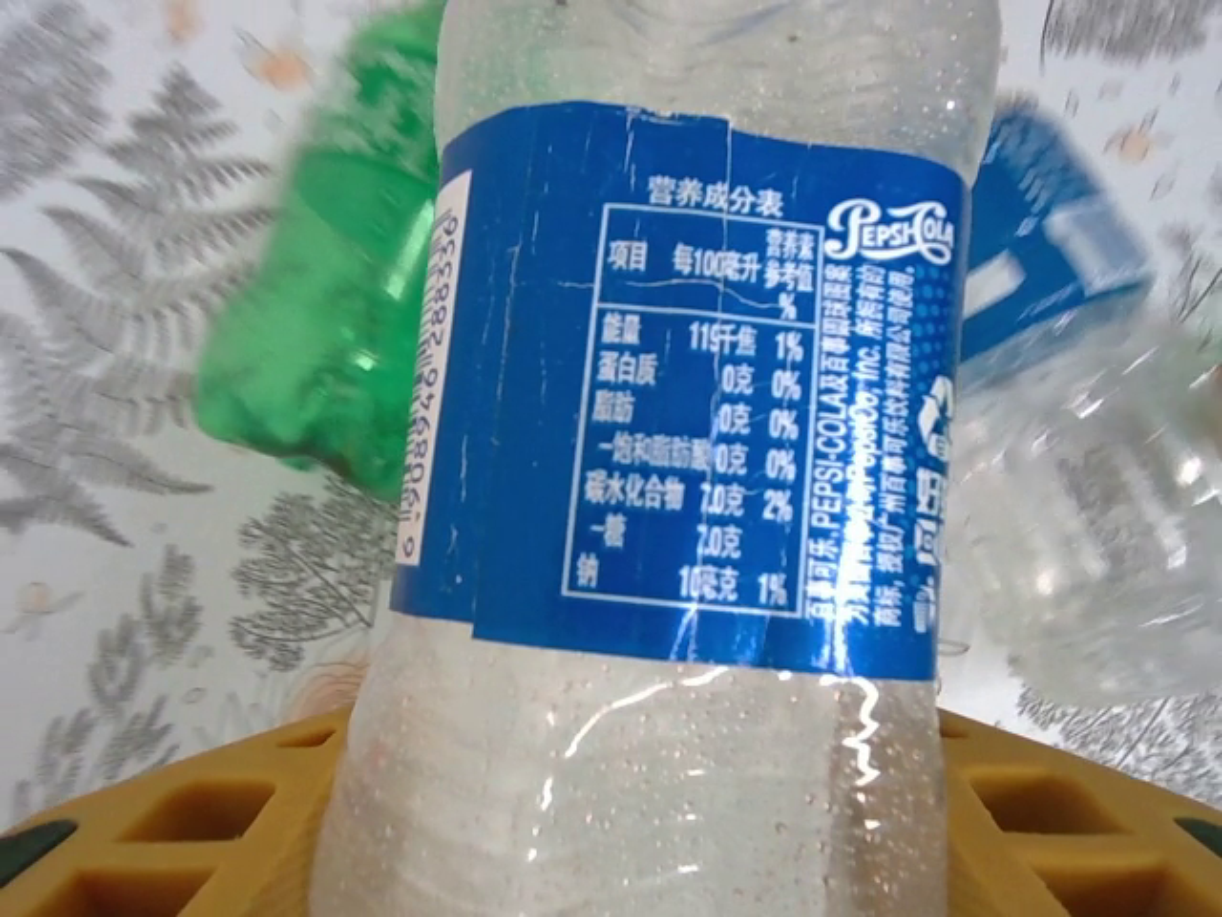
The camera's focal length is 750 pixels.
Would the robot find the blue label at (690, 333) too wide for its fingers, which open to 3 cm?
Yes.

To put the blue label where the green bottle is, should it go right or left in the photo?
Left.

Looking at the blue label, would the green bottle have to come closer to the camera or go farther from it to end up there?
Closer.

